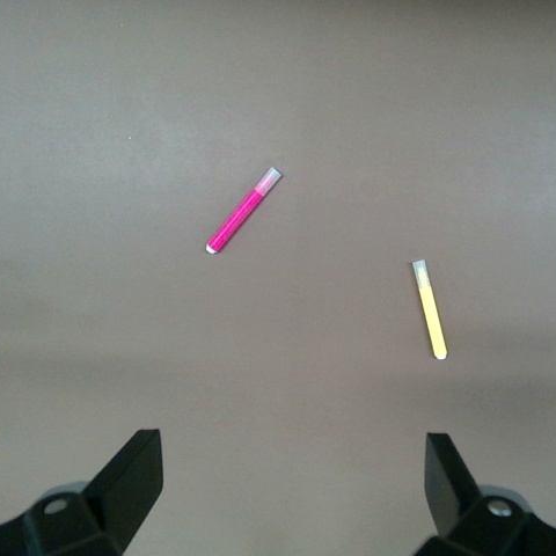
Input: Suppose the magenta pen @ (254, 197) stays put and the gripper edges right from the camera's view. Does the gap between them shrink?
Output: no
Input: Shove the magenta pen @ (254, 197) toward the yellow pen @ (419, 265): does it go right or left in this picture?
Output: right
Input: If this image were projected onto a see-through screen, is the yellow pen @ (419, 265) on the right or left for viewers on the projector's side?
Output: right
